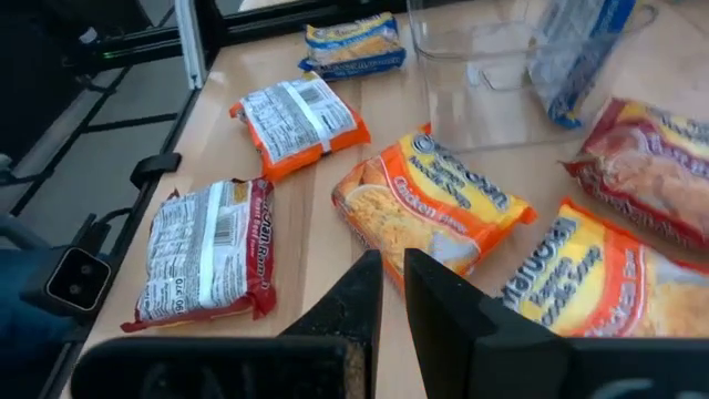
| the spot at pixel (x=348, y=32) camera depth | 466 mm |
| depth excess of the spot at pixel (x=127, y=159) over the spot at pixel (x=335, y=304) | 1898 mm |
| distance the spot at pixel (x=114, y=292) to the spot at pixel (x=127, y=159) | 1981 mm |
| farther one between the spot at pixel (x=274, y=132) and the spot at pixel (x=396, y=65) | the spot at pixel (x=396, y=65) |
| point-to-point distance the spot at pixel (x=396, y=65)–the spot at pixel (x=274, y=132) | 179 mm |
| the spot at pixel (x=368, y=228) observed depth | 273 mm |
